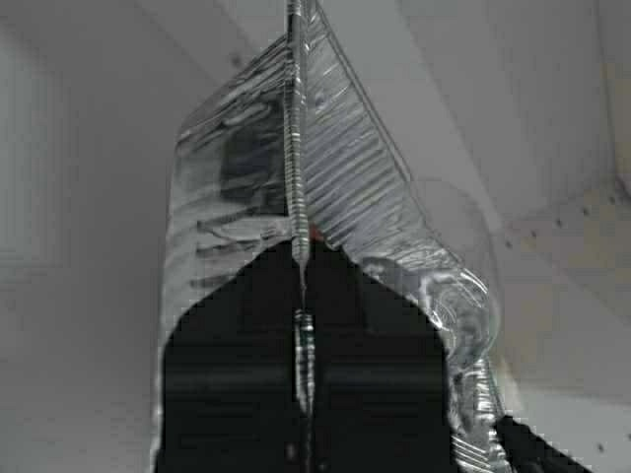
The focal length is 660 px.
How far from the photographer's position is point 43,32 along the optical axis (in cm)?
38.6
